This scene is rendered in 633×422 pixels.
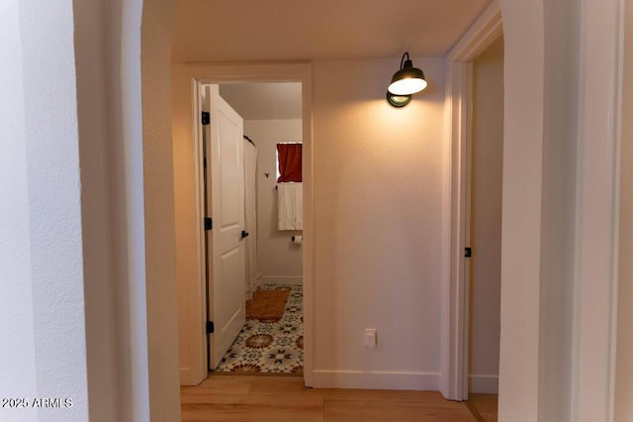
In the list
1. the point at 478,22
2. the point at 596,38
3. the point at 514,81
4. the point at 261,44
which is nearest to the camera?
the point at 596,38

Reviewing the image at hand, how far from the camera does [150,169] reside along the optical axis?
619mm

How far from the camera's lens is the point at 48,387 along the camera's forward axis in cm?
55

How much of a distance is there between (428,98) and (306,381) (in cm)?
208

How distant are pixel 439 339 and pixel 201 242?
1.77 meters

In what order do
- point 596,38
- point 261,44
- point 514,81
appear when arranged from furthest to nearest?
point 261,44 → point 514,81 → point 596,38

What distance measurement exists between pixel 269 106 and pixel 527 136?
306 centimetres

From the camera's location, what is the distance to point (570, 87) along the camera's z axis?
1.65 ft

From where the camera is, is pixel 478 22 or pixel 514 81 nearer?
pixel 514 81

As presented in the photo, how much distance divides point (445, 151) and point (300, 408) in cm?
187

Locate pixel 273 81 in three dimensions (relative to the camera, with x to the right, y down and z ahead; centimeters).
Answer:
(-30, -90, 176)

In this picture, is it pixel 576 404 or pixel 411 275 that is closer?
pixel 576 404

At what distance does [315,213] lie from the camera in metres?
1.73

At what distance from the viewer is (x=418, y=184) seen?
5.57 ft

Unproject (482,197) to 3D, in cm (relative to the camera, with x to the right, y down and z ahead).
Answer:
(107, -9, 163)

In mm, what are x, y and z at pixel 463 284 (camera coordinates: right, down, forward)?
(922, 462, 1589)

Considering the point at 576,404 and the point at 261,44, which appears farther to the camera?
the point at 261,44

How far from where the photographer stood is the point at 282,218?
3.76 metres

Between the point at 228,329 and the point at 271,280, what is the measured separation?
1.70 m

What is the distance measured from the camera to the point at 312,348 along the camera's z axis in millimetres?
1736

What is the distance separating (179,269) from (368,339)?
139 centimetres

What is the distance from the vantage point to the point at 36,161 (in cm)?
54

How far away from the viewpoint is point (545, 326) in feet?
1.68
